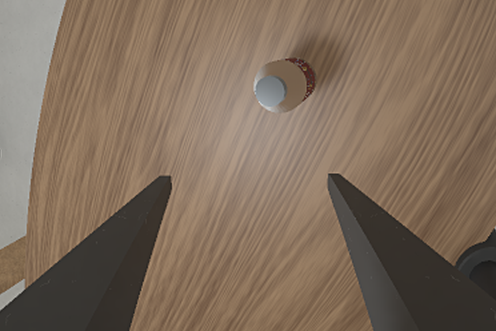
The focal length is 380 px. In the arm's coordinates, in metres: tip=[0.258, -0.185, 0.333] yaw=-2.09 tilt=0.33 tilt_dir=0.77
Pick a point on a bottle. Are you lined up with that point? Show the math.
Bottle: at (284, 84)
Where the gripper would land: (332, 87)
Offset right in the picture ≈ -0.036 m
Offset up in the picture ≈ 0.015 m
Picture right, in the arm's axes = (cos(yaw), sin(yaw)) = (cos(-2.09), sin(-2.09)) = (-0.496, -0.868)
Picture up, in the arm's axes = (-sin(yaw), cos(yaw)) = (0.868, -0.496)
Move = offset right × picture right + offset up × picture up = -0.036 × (-0.496, -0.868) + 0.015 × (0.868, -0.496) = (0.031, 0.024) m
Target = tip + move = (0.258, -0.185) + (0.031, 0.024) = (0.289, -0.161) m
Distance to move = √(0.031² + 0.024²) = 0.039 m
Lined up (within 0.02 m)? 0.039 ≥ 0.02, so no
